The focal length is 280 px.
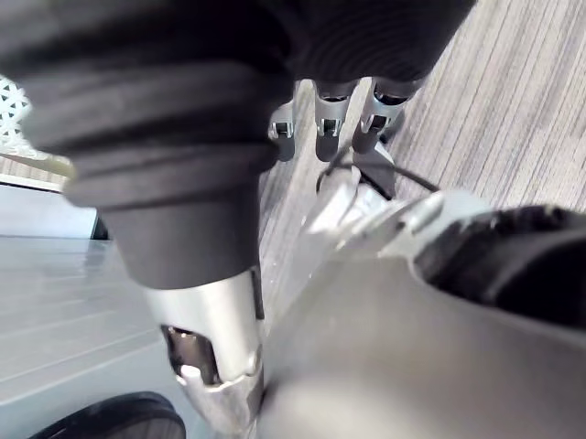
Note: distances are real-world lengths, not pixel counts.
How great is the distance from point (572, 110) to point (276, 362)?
0.678 m

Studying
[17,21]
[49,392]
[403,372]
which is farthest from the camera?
[49,392]

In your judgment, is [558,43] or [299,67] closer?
[299,67]

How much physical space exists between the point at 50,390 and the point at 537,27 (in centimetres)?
90.9

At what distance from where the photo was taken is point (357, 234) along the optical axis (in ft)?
0.358

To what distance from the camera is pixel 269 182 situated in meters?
0.650

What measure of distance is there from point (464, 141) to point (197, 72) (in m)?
0.615

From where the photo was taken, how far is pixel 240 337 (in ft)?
0.247

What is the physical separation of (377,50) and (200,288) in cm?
7.5

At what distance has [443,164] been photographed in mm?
538

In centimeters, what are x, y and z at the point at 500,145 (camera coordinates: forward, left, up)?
(51.0, -39.5, 15.4)

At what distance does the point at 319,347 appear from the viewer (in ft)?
0.265

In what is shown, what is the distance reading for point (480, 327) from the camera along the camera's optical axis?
0.197 feet

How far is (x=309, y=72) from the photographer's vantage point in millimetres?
76

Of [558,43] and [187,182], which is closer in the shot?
[187,182]

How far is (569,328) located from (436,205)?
65 millimetres

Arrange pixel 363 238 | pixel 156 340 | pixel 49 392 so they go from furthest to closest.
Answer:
pixel 156 340 > pixel 49 392 > pixel 363 238

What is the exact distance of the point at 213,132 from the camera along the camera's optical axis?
0.174 ft

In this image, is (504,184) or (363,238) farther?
(504,184)

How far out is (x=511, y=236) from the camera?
0.224 ft

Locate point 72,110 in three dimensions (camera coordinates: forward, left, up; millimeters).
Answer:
(48, 37, 21)

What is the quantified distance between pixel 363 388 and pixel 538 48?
0.722m

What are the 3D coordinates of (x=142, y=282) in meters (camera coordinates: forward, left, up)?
(0.067, 0.035, -0.013)
